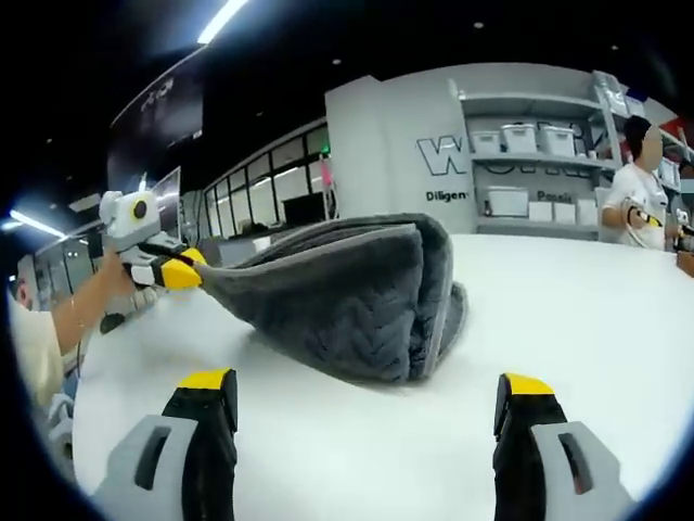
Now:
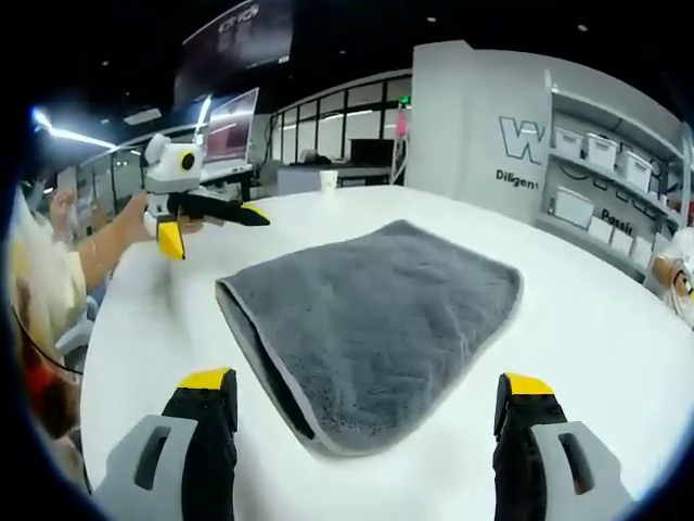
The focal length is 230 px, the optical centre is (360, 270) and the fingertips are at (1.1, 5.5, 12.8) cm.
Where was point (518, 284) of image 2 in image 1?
[461, 297]
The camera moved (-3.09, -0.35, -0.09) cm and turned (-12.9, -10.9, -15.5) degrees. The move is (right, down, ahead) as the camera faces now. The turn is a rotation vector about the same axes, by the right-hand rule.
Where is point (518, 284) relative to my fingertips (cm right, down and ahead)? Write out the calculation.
Match in image 1: (461, 297)
Lens distortion: too large to triangulate
Depth by eye: about 25.7 cm
Right of the camera: about 21.5 cm
Down from the camera: about 2.0 cm
Offset = (right, down, depth) - fingertips = (21.5, 2.0, 25.7) - (1.1, 5.5, 12.8) = (20.4, -3.5, 12.9) cm
Between the fingers? no
